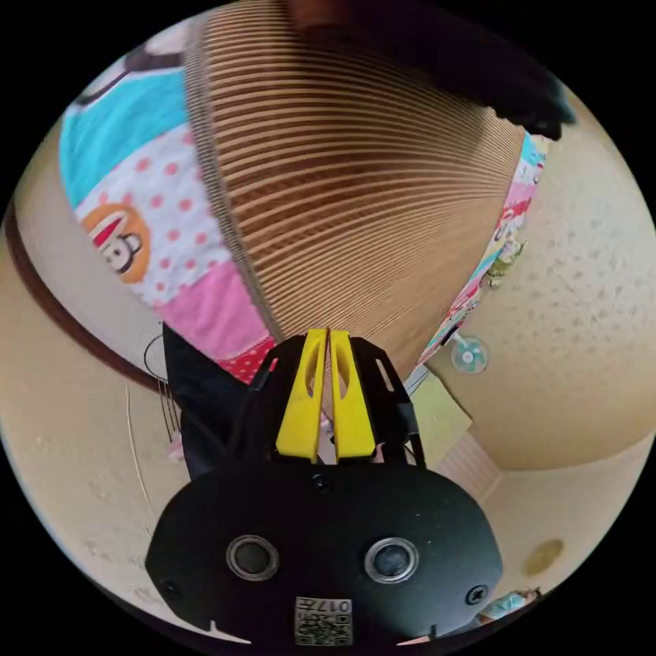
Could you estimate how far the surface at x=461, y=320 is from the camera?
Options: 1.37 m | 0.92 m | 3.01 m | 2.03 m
1.37 m
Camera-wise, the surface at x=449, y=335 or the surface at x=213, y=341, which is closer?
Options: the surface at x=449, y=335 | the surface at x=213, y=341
the surface at x=213, y=341
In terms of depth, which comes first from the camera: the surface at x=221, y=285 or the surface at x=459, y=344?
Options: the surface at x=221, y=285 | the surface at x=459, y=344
the surface at x=221, y=285
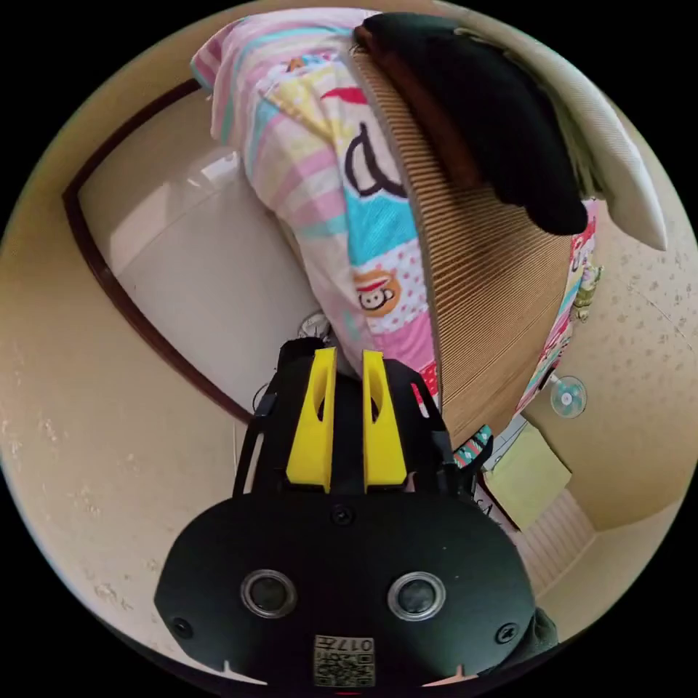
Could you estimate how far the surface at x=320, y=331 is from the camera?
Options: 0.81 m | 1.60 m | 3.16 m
0.81 m
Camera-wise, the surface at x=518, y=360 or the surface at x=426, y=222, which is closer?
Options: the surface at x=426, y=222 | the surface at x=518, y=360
the surface at x=426, y=222
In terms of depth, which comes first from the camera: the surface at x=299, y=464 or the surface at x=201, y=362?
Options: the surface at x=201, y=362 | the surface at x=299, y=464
the surface at x=299, y=464
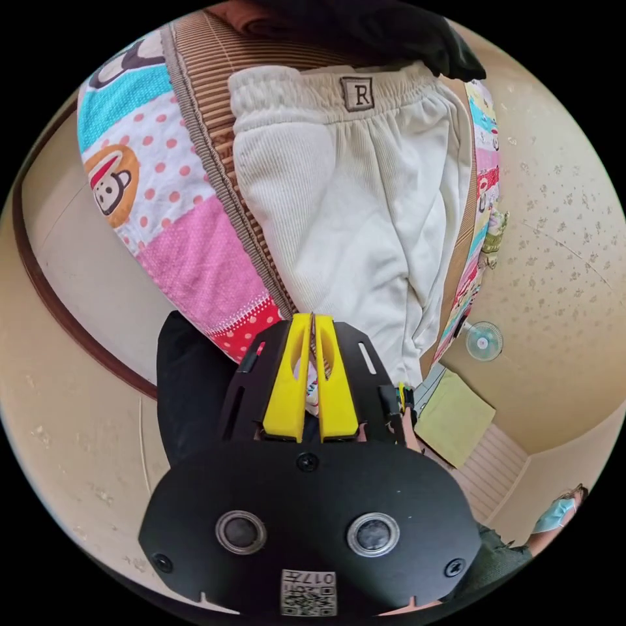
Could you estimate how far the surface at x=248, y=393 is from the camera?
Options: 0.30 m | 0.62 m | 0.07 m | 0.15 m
0.07 m
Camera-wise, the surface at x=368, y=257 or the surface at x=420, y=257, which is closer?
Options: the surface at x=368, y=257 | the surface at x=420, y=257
the surface at x=368, y=257
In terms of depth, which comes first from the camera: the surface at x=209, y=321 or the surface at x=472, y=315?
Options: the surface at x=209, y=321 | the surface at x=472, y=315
the surface at x=209, y=321
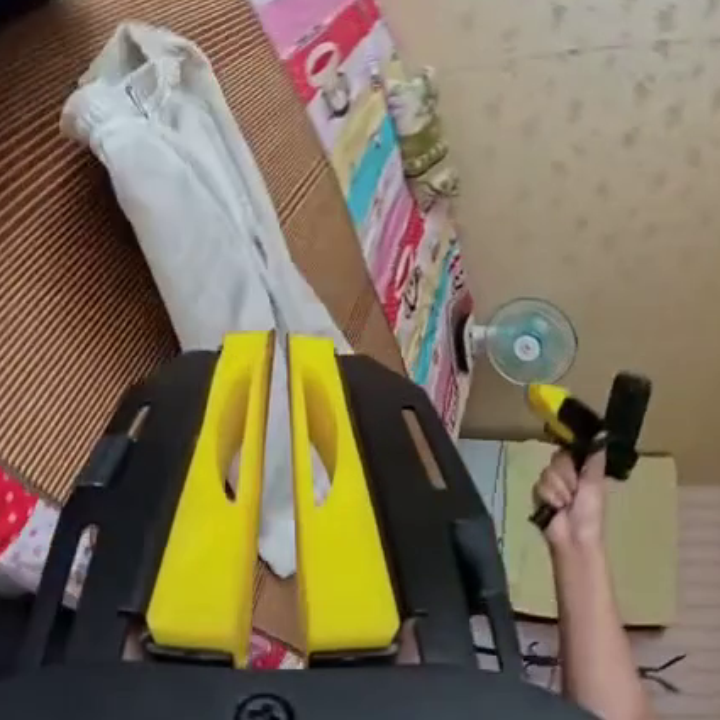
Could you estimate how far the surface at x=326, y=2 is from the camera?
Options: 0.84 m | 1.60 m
0.84 m
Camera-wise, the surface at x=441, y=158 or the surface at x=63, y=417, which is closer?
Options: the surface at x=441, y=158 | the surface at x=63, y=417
the surface at x=63, y=417
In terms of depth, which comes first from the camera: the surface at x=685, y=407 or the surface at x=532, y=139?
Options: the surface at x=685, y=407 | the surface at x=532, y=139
the surface at x=532, y=139
